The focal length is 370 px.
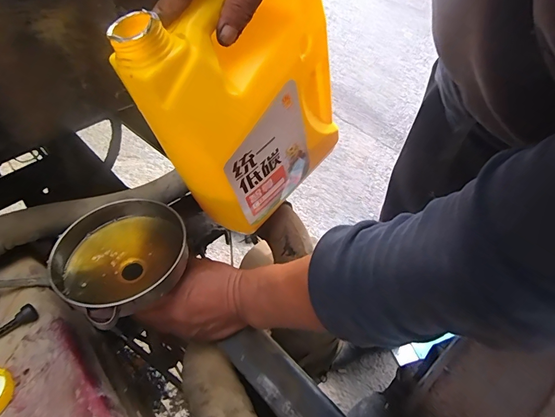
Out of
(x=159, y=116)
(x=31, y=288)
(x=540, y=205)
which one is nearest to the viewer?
(x=540, y=205)

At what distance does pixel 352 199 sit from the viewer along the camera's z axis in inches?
62.02

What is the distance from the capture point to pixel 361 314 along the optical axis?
0.898 feet

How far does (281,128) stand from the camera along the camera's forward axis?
391mm

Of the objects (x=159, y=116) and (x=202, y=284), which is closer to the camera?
(x=159, y=116)

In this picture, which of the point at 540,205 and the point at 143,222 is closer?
the point at 540,205

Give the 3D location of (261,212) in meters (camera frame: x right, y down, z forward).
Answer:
(-0.020, 0.005, 0.451)

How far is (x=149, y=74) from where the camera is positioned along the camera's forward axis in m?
0.28

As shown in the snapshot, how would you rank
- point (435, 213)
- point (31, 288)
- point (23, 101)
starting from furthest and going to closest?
1. point (31, 288)
2. point (23, 101)
3. point (435, 213)

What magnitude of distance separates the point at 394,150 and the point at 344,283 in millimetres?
1547

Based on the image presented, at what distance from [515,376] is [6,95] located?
0.59m

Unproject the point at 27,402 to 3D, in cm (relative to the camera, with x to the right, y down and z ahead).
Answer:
(-22.5, 17.4, 32.3)

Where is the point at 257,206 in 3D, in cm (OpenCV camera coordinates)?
(-2.4, -0.3, 43.6)

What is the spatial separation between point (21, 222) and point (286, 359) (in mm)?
348

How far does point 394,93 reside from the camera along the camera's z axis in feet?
6.66

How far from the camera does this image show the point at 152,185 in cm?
51.1

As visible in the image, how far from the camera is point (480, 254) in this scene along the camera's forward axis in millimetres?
214

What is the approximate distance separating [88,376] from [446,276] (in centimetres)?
32.5

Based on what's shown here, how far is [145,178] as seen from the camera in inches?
66.22

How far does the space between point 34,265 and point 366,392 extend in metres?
0.92

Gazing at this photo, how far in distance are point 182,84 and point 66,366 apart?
0.934 ft

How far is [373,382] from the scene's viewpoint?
3.509ft

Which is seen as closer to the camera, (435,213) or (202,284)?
(435,213)
